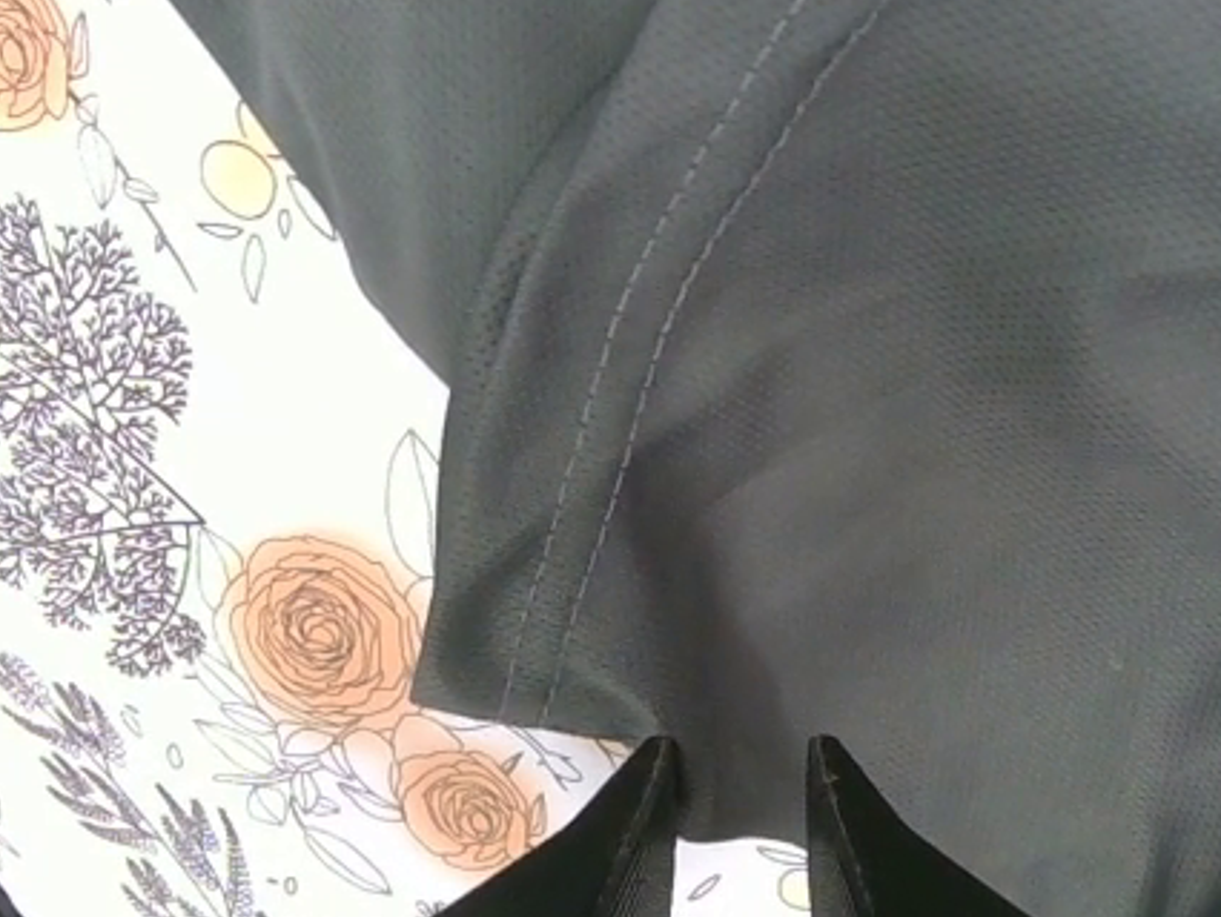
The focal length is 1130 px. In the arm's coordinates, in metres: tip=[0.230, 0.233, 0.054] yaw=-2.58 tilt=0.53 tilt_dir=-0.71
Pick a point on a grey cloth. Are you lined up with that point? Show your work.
Grey cloth: pixel (1064, 359)
Spot straight below the gripper: (768, 680)
Error right in the image ≈ 0.038 m
Error up in the image ≈ 0.051 m
Image right, in the arm's axes = (cos(yaw), sin(yaw)) = (cos(-2.58), sin(-2.58)) = (-0.846, -0.533)
Image up, in the arm's axes = (-sin(yaw), cos(yaw)) = (0.533, -0.846)
Move = error right × image right + error up × image up = 0.038 × (-0.846, -0.533) + 0.051 × (0.533, -0.846) = (-0.005, -0.063) m
New position = tip + move = (0.230, 0.233) + (-0.005, -0.063) = (0.225, 0.170) m
Distance to move = √((-0.005)² + (-0.063)²) = 0.063 m
Lined up (within 0.02 m)? 0.063 ≥ 0.02, so no
